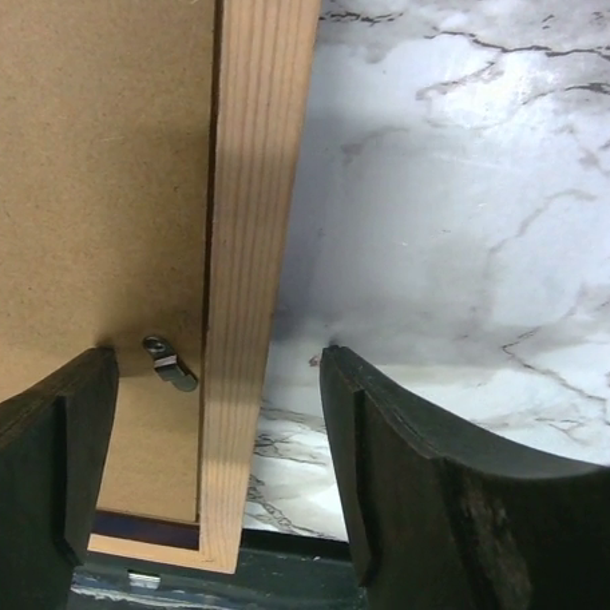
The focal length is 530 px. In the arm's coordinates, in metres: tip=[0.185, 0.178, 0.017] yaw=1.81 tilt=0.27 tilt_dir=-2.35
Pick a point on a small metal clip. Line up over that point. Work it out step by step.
Small metal clip: pixel (170, 365)
Spot straight below the gripper: (218, 361)
Error right in the image ~ -0.014 m
Error up in the image ~ -0.002 m
Image right, in the arm's axes = (cos(yaw), sin(yaw)) = (cos(1.81), sin(1.81)) = (-0.237, 0.972)
Image up, in the arm's axes = (-sin(yaw), cos(yaw)) = (-0.972, -0.237)
Move = error right * image right + error up * image up = -0.014 * (-0.237, 0.972) + (-0.002) * (-0.972, -0.237) = (0.005, -0.013) m
New position = tip + move = (0.185, 0.178) + (0.005, -0.013) = (0.190, 0.165) m
Length of the move = sqrt(0.005**2 + (-0.013)**2) = 0.014 m
Lined up before the move (within 0.02 m)? 0.014 < 0.02, so yes
